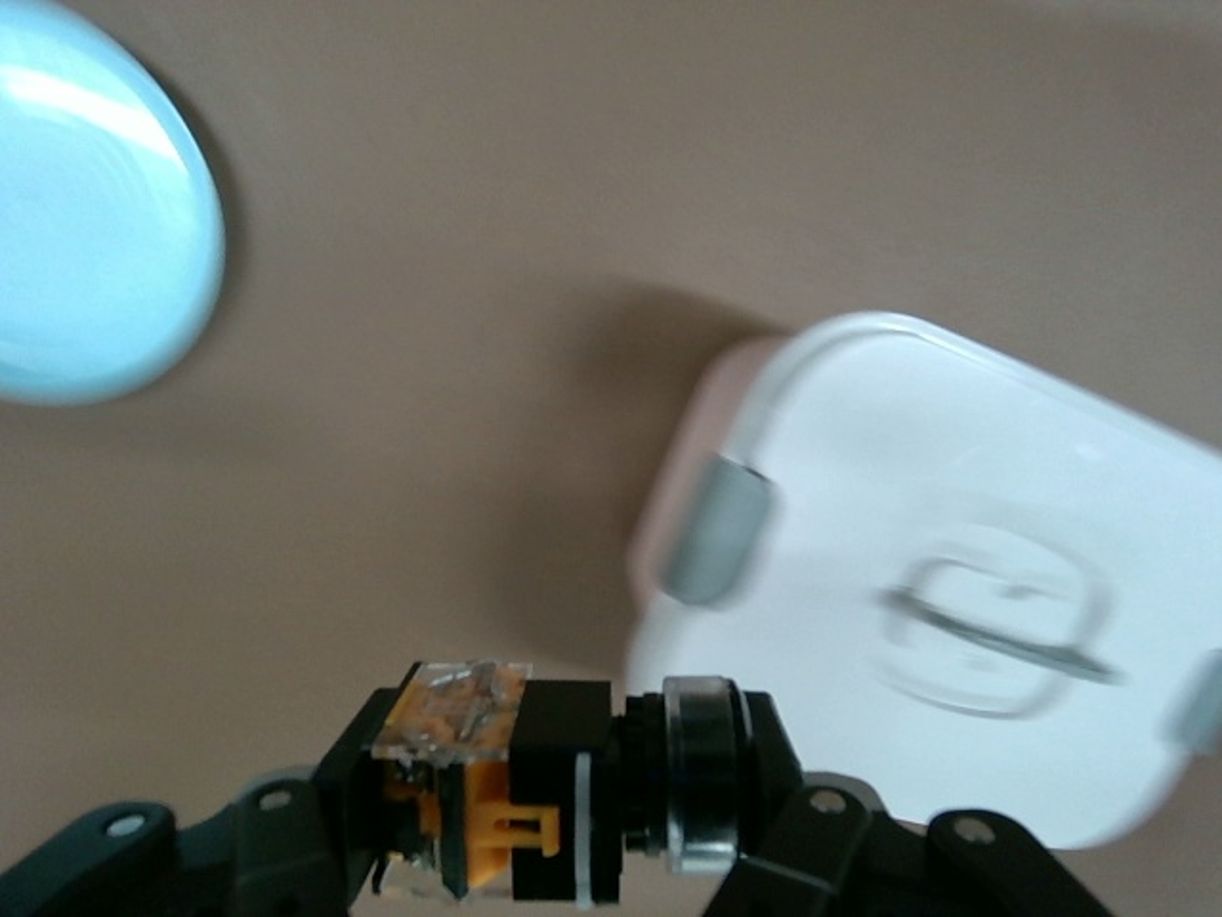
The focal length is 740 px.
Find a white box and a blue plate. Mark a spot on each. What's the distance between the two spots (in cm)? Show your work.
White box: at (953, 574), depth ≈ 36.3 cm
Blue plate: at (86, 230), depth ≈ 37.5 cm
Gap in the image plane ≈ 47.1 cm
Depth gap = 37.5 − 36.3 = 1.2 cm
Distance = √(gap in the image plane² + depth gap²) = √(47.1² + 1.2²) = 47.1 cm
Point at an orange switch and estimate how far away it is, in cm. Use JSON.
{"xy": [499, 795], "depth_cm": 12.5}
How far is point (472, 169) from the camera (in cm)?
40.7
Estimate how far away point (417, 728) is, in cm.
13.0
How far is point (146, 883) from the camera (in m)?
0.099
